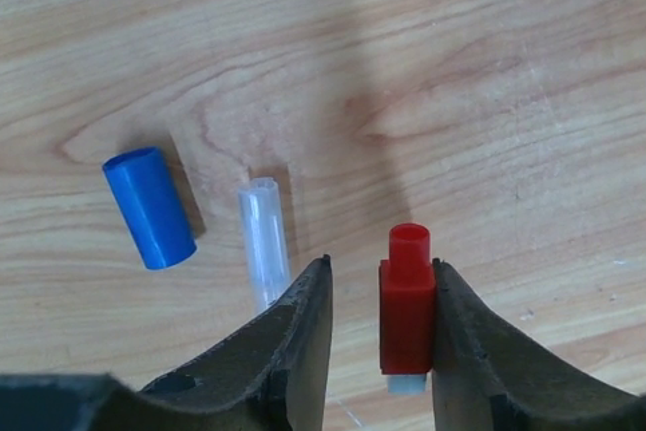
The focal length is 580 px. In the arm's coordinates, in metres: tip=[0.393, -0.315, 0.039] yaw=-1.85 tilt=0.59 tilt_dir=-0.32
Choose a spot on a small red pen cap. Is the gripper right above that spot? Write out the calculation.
Small red pen cap: at (407, 276)
Spot straight below the gripper: (382, 272)
Error right in the picture ≈ 0.006 m
Error up in the picture ≈ 0.009 m
Picture right, in the arm's axes = (cos(yaw), sin(yaw)) = (cos(-1.85), sin(-1.85)) = (-0.276, -0.961)
Picture up, in the arm's axes = (-sin(yaw), cos(yaw)) = (0.961, -0.276)
Move = error right · picture right + error up · picture up = 0.006 · (-0.276, -0.961) + 0.009 · (0.961, -0.276) = (0.007, -0.008) m
New position = tip + move = (0.393, -0.315) + (0.007, -0.008) = (0.400, -0.323) m
Distance to move = √(0.007² + (-0.008)²) = 0.011 m
Lined up (within 0.02 m)? 0.011 < 0.02, so yes
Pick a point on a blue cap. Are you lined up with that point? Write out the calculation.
Blue cap: at (138, 178)
Spot straight below the gripper: (382, 272)
Error right in the picture ≈ -0.063 m
Error up in the picture ≈ 0.023 m
Picture right, in the arm's axes = (cos(yaw), sin(yaw)) = (cos(-1.85), sin(-1.85)) = (-0.276, -0.961)
Picture up, in the arm's axes = (-sin(yaw), cos(yaw)) = (0.961, -0.276)
Move = error right · picture right + error up · picture up = -0.063 · (-0.276, -0.961) + 0.023 · (0.961, -0.276) = (0.039, 0.054) m
New position = tip + move = (0.393, -0.315) + (0.039, 0.054) = (0.432, -0.261) m
Distance to move = √(0.039² + 0.054²) = 0.067 m
Lined up (within 0.02 m)? 0.067 ≥ 0.02, so no
